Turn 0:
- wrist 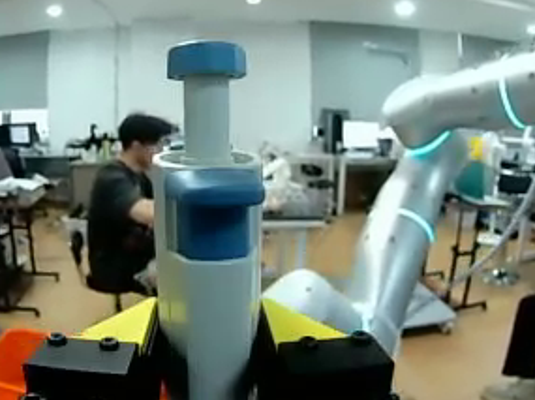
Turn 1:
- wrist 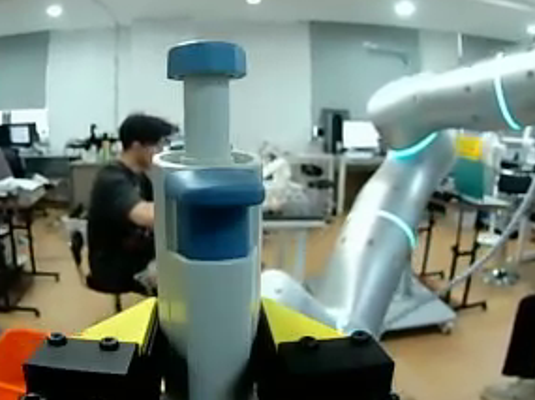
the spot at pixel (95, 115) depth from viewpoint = 4.9 metres
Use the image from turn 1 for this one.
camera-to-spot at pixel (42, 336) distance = 0.5 metres
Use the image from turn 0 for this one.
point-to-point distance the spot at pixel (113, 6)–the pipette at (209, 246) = 4.8 metres
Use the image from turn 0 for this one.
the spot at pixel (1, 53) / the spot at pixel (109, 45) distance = 1.7 metres
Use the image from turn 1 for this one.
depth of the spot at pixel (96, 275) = 1.8 metres
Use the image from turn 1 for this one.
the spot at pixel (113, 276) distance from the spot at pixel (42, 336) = 1.3 metres
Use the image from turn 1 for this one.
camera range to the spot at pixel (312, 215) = 1.8 metres
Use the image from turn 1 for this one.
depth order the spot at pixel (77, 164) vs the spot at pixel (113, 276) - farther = the spot at pixel (77, 164)
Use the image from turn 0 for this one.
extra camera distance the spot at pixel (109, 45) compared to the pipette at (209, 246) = 4.6 metres
